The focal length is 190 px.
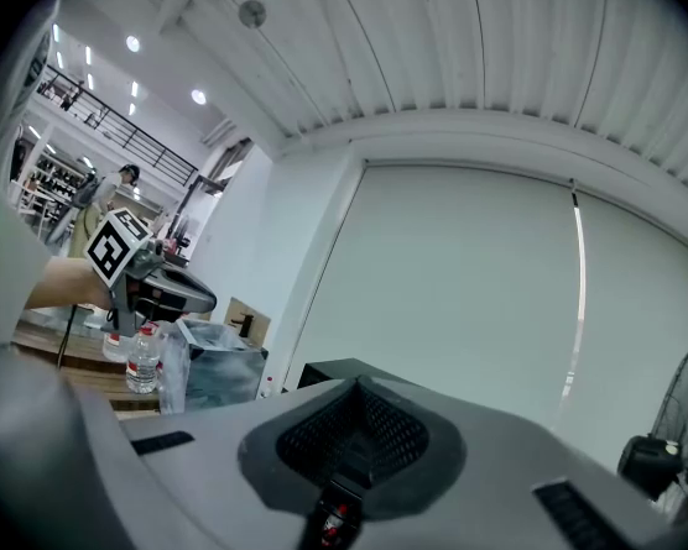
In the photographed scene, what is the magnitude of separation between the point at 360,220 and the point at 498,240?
3.055ft

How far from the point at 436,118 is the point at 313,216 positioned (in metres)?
1.146

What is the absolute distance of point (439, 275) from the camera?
985 mm

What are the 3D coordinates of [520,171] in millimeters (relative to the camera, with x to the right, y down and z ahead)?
(1206, -751, 884)

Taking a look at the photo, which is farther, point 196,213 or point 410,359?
point 196,213

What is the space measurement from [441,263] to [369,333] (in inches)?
23.35

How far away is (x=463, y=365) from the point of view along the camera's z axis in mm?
787

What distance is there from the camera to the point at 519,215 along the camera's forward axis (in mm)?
843

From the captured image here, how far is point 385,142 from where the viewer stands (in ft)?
4.269

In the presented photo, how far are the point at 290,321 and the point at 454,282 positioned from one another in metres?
1.061

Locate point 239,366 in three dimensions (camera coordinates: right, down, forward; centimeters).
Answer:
(-60.3, 51.1, 93.6)

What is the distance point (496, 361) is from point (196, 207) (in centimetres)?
448.7

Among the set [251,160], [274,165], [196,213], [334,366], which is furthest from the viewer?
[196,213]

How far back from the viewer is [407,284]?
1058 mm

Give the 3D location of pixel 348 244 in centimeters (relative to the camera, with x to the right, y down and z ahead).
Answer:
(3.0, -22.5, 134.6)

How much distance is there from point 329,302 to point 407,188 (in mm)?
1000

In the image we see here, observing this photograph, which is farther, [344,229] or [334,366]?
[344,229]

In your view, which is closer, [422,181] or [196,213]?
[422,181]

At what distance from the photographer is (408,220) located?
118.1 centimetres

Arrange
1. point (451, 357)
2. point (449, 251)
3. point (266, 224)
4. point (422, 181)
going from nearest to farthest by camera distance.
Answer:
point (451, 357) < point (449, 251) < point (422, 181) < point (266, 224)

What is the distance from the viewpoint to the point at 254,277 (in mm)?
1426

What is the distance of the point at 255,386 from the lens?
1047 millimetres

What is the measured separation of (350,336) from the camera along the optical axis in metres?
1.124
